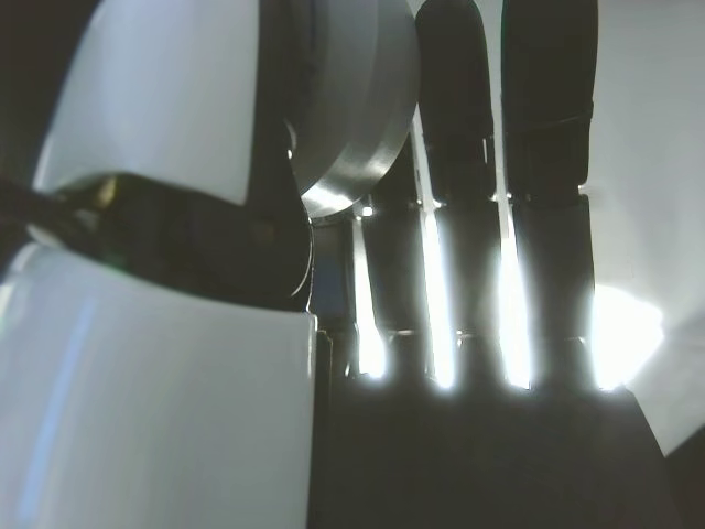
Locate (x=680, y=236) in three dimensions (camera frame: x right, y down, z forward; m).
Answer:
(0.228, -0.024, 0.250)

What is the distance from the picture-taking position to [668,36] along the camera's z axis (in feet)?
0.754

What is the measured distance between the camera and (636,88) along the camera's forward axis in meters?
0.245

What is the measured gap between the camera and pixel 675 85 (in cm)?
23.5

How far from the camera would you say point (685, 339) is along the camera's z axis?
0.260 metres

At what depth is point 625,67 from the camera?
0.803 ft

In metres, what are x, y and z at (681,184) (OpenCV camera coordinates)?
(0.225, -0.061, 0.244)

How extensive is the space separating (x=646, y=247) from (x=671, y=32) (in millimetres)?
152

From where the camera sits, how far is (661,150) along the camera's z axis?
0.246m

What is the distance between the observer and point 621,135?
254 millimetres

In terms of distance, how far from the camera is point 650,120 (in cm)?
24.5

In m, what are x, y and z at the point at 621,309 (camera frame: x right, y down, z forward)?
(0.199, 0.033, 0.273)

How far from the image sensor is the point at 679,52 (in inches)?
9.06
